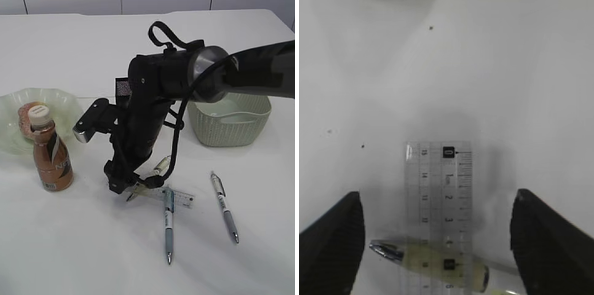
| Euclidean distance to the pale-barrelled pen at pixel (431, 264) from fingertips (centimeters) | 4 |
